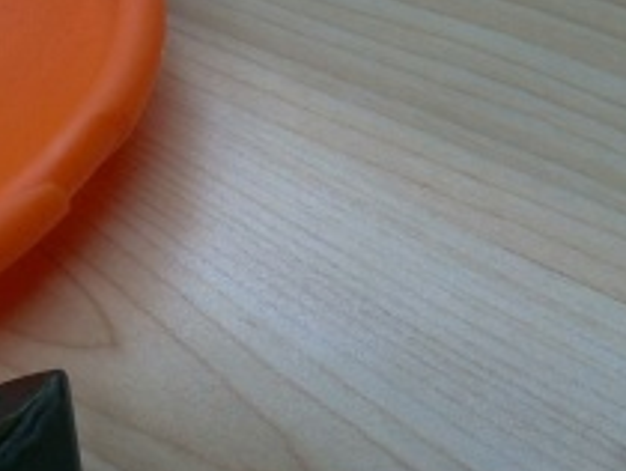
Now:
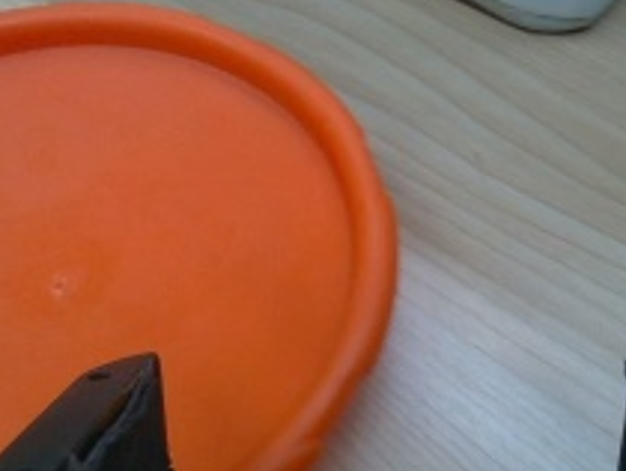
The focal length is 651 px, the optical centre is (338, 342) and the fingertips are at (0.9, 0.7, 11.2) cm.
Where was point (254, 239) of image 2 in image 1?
[19, 38]
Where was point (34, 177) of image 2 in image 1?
out of view
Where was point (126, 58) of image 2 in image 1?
out of view
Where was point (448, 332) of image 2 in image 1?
[248, 114]
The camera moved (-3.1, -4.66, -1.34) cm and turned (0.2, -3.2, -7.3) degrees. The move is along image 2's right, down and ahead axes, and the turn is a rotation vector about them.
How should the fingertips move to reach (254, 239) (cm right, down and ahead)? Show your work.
In image 1: (19, 38)
Lens distortion: small
With the camera's turn undone = (19, 38) rotated by (-0.2, 3.2, 7.3) degrees = (103, 13)
Parallax in y = 13 − 239 = -226 px
Pixels from centre = 13 − 342 = -329 px
Depth = (focal length × move down − pixels from centre × move ahead) / parallax = (651 × (-4.66) − (-329) × (-1.34)) / (-226) = (-3033.66 − 440.86) / (-226) = -3474.52 / (-226) = 15.4 cm
Right of the camera = (x − centre x) × depth / focal length = (254 − 338) × 15.4 / 651 = -2.0 cm
Down from the camera = (y − centre y) × depth / focal length = (239 − 342) × 15.4 / 651 = -2.4 cm
Offset = (right, down, depth) − fingertips = (-2.0, -2.4, 15.4) − (0.9, 0.7, 11.2) = (-2.9, -3.1, 4.2) cm
Between the fingers? no
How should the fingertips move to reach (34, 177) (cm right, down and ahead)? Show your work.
In image 1: out of view, so can't triangulate
Depth ≈ 15.8 cm
Right of the camera = (x − centre x) × depth / focal length = (34 − 338) × 15.8 / 651 = -7.4 cm
Down from the camera = (y − centre y) × depth / focal length = (177 − 342) × 15.8 / 651 = -4.0 cm
Offset = (right, down, depth) − fingertips = (-7.4, -4.0, 15.8) − (0.9, 0.7, 11.2) = (-8.3, -4.7, 4.6) cm
Between the fingers? no
